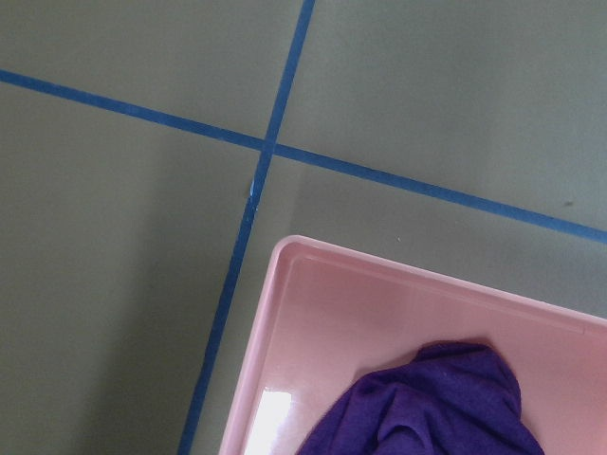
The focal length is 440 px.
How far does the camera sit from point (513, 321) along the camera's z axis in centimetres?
36.1

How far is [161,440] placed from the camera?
1.180ft

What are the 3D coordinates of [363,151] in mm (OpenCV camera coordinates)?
(50, -64, 374)

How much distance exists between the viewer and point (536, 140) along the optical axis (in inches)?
14.79

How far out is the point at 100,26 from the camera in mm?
380

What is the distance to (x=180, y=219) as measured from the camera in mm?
370

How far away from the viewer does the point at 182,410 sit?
0.361 m

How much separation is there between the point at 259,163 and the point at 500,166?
0.674 feet

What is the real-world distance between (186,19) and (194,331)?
0.879ft

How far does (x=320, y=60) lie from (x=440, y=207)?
16.3 centimetres

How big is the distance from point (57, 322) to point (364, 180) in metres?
0.284

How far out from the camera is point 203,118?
0.376 metres

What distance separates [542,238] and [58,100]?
430 millimetres

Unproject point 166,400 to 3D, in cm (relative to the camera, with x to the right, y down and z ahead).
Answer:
(-11.4, 14.4, 36.2)

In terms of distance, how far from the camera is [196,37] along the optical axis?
1.246 ft

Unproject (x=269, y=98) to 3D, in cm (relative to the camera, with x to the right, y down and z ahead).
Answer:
(-3.0, -11.0, 37.7)

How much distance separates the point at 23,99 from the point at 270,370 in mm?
313

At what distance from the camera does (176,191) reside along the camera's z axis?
372 millimetres
